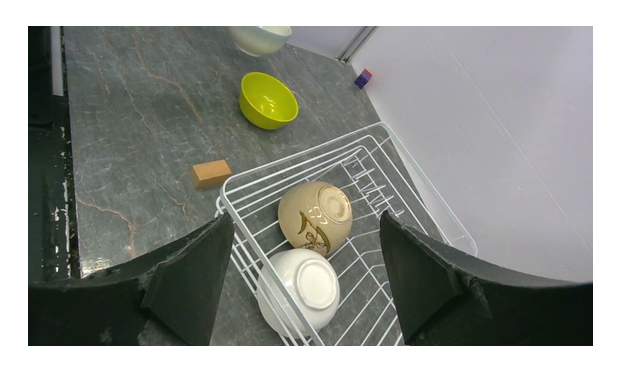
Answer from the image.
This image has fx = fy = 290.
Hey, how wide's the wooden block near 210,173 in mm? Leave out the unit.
34
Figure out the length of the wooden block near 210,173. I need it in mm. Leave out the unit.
55
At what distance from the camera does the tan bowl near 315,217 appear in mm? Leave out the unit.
388
